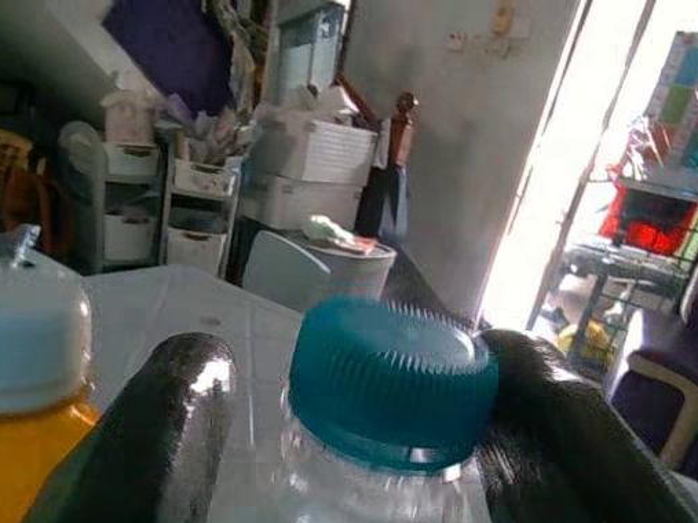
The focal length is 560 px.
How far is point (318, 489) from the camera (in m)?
0.096
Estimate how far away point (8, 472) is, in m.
0.102
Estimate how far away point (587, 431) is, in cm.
6.7
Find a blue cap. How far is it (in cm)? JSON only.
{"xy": [391, 379], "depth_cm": 7.7}
